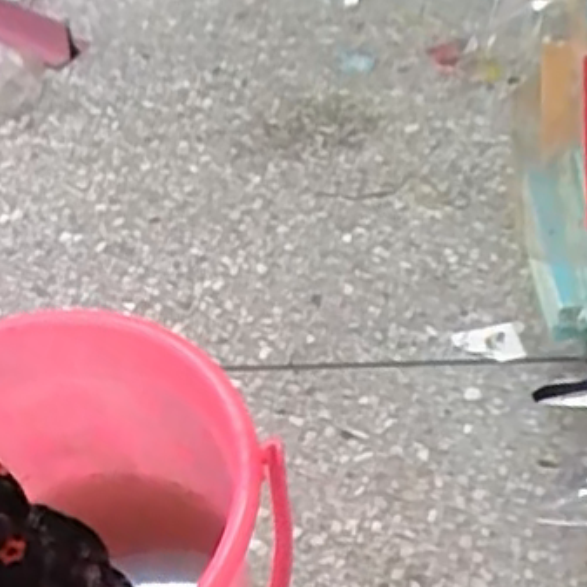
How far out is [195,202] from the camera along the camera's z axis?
1.317 meters

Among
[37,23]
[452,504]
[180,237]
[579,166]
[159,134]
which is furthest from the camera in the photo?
[37,23]

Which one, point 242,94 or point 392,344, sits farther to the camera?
point 242,94

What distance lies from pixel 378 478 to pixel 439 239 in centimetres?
34.7

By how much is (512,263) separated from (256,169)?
0.372m

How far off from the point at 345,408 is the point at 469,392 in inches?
5.30

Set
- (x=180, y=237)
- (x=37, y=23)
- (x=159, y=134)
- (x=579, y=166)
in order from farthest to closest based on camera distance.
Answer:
(x=37, y=23) → (x=159, y=134) → (x=180, y=237) → (x=579, y=166)

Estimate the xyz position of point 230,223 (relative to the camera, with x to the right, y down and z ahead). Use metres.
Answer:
(-0.079, -0.088, 1.285)

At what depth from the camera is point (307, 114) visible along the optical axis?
1401 millimetres

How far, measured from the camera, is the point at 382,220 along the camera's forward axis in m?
1.255

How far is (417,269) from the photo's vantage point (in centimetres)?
119.2

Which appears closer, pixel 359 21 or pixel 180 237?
pixel 180 237

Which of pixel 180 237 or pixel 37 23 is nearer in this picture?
pixel 180 237

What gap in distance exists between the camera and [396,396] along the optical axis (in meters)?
1.079

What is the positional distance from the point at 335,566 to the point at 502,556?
159 mm

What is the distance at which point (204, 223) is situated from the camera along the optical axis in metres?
1.290

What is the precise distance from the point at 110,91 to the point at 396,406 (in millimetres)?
700

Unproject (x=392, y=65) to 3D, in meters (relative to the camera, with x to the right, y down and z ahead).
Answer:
(0.141, -0.323, 1.450)

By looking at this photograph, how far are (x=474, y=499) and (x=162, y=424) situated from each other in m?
0.344

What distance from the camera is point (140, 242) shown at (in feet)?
4.176

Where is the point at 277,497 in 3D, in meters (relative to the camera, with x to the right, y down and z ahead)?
(-0.011, 0.142, 0.696)

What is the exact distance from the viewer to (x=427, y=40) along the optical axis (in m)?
1.489

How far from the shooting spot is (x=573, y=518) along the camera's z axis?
0.861m
